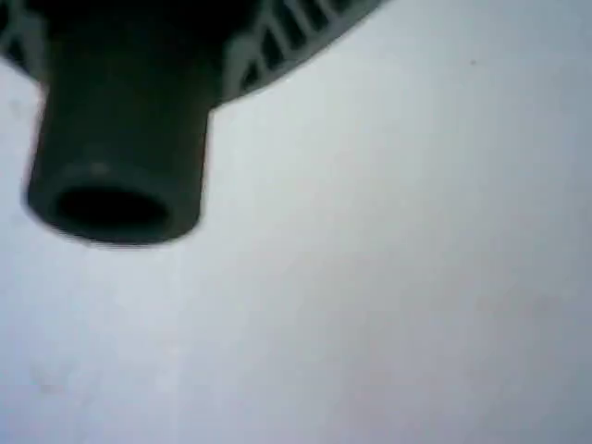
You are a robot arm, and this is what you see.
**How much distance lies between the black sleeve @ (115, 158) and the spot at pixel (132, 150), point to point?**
2mm

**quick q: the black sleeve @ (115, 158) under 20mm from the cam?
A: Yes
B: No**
B

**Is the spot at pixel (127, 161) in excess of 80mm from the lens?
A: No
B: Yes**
A

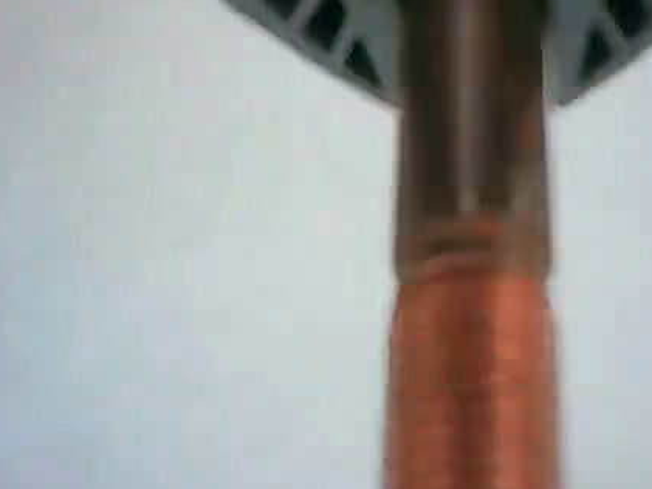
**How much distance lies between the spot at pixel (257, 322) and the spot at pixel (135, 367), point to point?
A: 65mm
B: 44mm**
B

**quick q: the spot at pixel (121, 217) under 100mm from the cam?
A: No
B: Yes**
A

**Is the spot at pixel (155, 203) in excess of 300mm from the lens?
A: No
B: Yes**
A

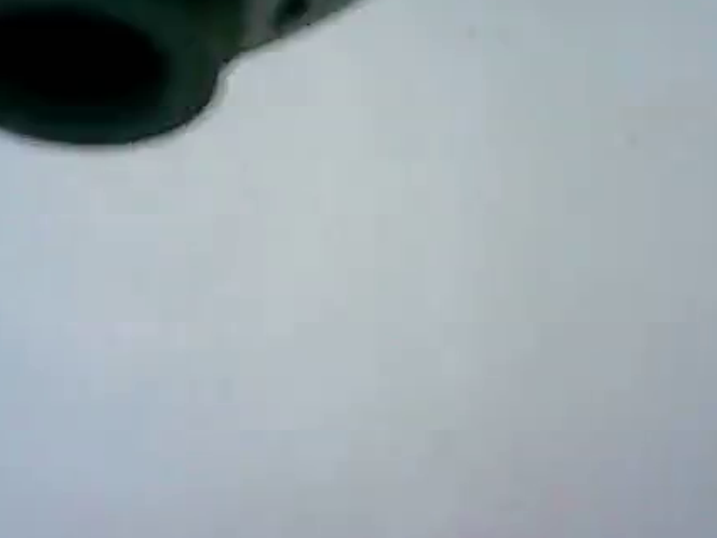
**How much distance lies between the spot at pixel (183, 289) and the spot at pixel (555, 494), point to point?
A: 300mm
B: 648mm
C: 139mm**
C

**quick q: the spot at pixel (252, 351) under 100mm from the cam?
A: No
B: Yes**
A

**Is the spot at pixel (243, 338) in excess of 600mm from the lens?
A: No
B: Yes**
A

